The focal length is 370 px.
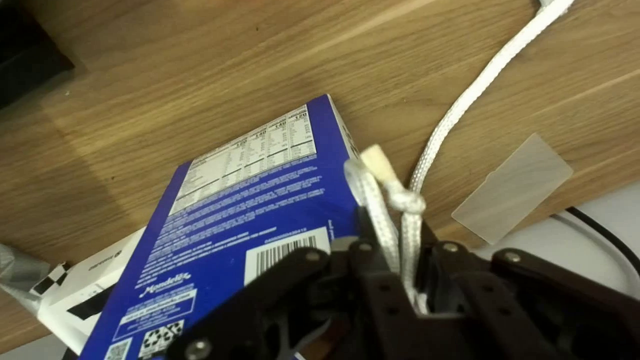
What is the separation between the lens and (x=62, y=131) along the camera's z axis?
1.074 ft

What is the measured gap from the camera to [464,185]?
0.43 m

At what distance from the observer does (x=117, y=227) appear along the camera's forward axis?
1.257ft

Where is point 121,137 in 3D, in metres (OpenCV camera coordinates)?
(-0.185, -0.042, 0.339)

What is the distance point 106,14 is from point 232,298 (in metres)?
0.29

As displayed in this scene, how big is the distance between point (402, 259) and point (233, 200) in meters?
0.13

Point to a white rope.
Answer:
[407, 200]

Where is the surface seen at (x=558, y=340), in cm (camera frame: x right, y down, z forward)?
(7.1, 4.8, 11.0)

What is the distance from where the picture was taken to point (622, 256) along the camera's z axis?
0.44 metres

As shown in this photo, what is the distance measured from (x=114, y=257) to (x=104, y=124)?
0.430 ft

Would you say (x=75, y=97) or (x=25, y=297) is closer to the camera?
(x=75, y=97)

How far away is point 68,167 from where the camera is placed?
13.53 inches

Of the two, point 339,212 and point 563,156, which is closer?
point 339,212

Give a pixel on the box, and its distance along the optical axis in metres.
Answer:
(235, 200), 0.229 metres

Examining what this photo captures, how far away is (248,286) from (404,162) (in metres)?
0.32

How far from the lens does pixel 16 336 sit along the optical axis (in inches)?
16.90

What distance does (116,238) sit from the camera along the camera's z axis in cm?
38.9

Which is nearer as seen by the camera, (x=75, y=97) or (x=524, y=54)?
(x=75, y=97)

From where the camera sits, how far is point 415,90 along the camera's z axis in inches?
14.43
